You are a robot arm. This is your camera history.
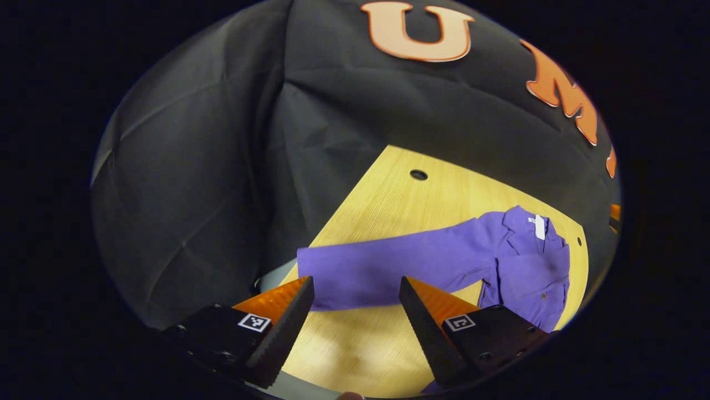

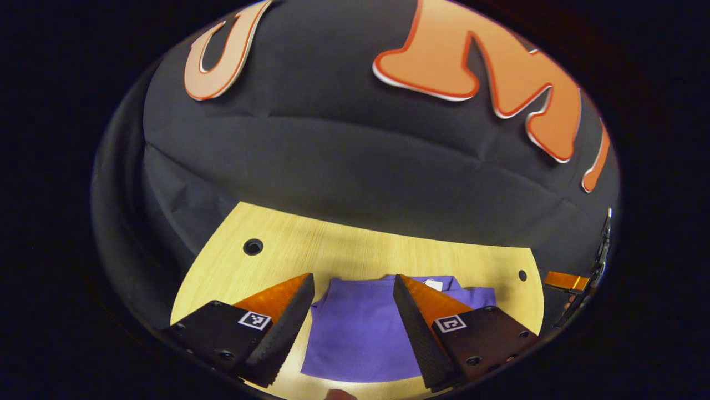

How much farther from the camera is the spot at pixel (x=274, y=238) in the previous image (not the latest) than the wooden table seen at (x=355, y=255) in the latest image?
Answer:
385 millimeters.
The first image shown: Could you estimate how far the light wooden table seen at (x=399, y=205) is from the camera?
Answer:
~400 millimeters.
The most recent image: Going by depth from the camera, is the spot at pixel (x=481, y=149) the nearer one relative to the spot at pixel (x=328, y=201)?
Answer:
Yes.
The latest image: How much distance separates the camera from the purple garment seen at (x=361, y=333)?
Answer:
~277 millimeters.
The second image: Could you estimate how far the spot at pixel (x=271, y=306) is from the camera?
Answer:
~86 millimeters.
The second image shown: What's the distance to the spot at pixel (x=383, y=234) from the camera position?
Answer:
~488 millimeters.
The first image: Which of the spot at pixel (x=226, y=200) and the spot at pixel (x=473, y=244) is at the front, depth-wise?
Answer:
The spot at pixel (x=473, y=244).
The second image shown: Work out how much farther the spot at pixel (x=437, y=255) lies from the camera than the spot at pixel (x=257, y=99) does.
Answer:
~246 millimeters.
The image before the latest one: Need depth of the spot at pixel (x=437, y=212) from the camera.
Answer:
~385 millimeters.
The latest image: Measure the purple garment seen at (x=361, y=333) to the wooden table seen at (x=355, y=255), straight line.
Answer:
~222 millimeters.
